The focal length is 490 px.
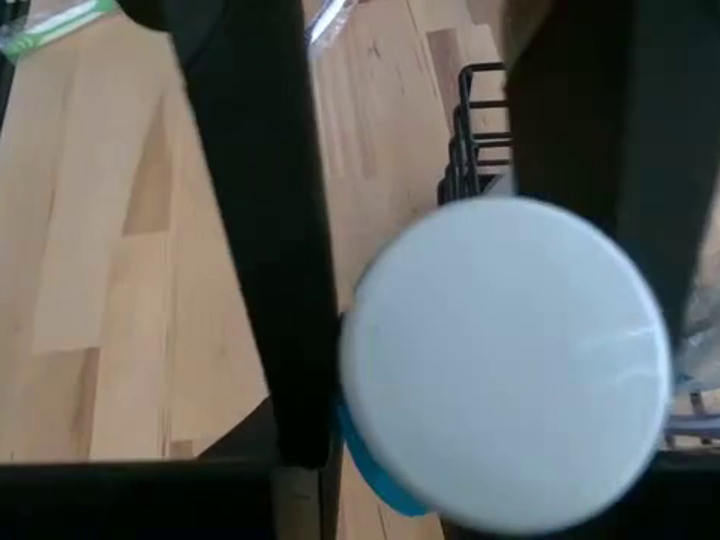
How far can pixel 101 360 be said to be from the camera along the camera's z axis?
26.5 cm

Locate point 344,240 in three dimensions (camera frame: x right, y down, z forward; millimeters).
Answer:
(-9, -17, 283)

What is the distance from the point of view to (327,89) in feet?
1.078

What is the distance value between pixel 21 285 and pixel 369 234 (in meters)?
0.216

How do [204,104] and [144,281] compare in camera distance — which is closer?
[204,104]

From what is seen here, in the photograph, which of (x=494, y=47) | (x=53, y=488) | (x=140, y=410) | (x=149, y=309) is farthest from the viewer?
(x=494, y=47)

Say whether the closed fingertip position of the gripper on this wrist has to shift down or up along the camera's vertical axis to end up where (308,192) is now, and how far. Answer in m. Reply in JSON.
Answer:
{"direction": "up", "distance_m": 0.026}

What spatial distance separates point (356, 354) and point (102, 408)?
26.1cm

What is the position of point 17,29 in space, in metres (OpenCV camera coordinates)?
(-0.275, -0.193, 0.371)

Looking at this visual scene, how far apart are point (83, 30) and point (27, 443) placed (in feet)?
1.020

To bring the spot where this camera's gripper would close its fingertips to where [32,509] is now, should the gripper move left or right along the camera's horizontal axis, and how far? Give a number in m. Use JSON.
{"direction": "left", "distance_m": 0.029}

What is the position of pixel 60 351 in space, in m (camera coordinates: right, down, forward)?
(-0.172, 0.047, 0.269)

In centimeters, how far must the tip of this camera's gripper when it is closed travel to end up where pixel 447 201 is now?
17.1

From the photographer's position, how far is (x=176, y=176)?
31.0cm

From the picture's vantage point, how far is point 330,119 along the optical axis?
0.318 meters

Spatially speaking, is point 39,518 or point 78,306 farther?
point 78,306

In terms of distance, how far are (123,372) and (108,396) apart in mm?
14

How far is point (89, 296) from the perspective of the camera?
281mm

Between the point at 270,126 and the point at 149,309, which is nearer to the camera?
the point at 270,126

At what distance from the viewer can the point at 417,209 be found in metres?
0.287

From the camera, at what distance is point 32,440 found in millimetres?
250

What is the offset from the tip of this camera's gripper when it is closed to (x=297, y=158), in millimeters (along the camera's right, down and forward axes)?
(-12, -29, -62)

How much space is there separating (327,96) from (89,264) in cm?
18.8

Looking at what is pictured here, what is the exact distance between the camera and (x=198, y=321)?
0.270m

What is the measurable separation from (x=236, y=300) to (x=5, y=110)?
24.7 cm

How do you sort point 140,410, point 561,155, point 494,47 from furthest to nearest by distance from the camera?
point 494,47
point 140,410
point 561,155

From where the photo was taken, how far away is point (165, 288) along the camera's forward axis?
0.280m
